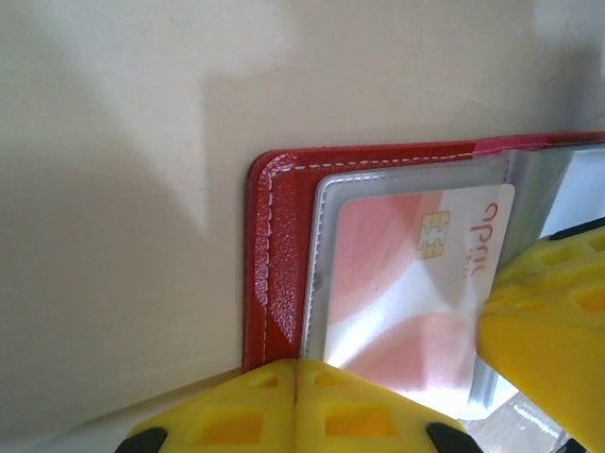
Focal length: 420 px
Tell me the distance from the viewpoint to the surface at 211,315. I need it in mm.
It's roughly 78 millimetres from the lens.
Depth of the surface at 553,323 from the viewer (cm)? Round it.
Around 10 centimetres.
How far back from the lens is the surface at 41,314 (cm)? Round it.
The surface at 41,314 sits about 6 centimetres away.
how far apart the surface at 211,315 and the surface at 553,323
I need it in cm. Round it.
Around 8 centimetres, point to point.
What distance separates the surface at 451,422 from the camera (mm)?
It's about 65 millimetres away.
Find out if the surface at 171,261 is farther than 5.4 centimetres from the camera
yes
